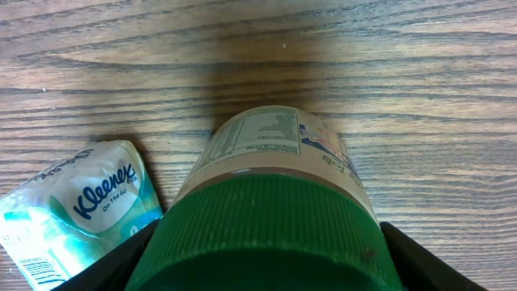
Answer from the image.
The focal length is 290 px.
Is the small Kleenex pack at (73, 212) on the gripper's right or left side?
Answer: left
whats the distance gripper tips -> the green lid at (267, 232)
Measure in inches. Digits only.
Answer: 1.6
